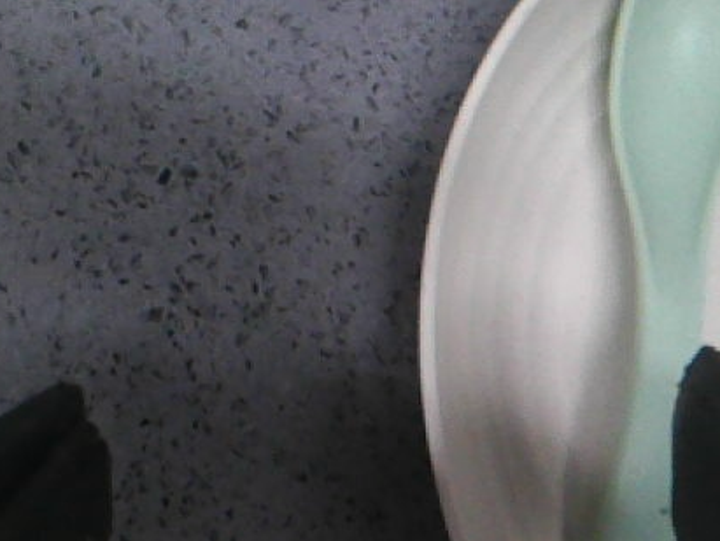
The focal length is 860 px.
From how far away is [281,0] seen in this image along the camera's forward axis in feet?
0.639

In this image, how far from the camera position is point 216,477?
0.576 ft

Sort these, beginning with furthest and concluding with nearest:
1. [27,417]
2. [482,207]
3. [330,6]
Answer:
[330,6]
[482,207]
[27,417]

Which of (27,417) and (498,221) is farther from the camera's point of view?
(498,221)

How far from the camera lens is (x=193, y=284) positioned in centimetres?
18.1

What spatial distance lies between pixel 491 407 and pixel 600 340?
0.106 feet

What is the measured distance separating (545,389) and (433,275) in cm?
4.8

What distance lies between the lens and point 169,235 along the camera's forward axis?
0.182 m

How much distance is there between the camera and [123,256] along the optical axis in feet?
0.589

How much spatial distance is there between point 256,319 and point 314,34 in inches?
2.60

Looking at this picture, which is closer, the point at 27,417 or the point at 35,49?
the point at 27,417

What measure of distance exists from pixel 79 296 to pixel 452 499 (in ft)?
0.277

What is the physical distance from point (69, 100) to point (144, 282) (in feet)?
0.135

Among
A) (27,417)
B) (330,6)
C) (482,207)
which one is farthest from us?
(330,6)

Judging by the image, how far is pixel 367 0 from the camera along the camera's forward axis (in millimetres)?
199

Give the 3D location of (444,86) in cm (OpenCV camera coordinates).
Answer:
(2.0, -4.3, 19.8)

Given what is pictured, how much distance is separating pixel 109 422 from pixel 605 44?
0.436ft

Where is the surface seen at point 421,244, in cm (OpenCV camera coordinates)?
(1.4, -0.6, 19.1)

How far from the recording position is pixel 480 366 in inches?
6.82

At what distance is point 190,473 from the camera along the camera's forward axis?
17.5 cm

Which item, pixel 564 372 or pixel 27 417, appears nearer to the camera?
pixel 27 417

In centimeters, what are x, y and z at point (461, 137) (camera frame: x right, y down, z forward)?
(1.9, -2.5, 16.3)

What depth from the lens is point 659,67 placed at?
18.7 centimetres
